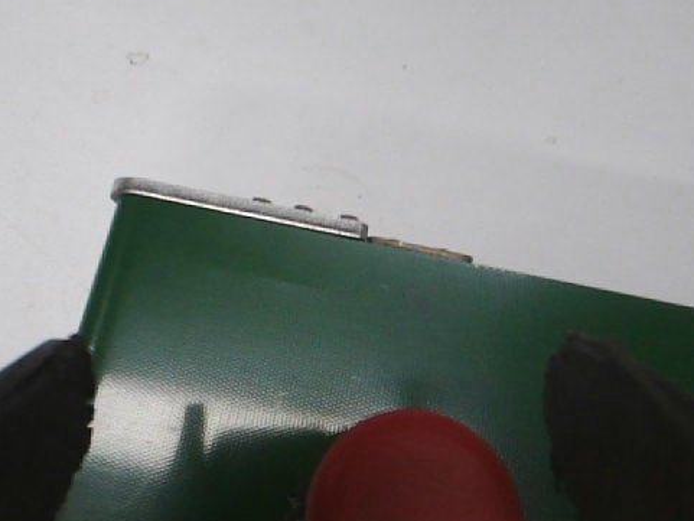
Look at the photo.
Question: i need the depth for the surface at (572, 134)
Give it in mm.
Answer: 297

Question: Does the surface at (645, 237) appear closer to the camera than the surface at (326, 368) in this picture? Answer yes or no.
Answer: no

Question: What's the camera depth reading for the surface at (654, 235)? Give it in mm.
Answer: 283

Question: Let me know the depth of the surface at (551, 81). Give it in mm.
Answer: 305

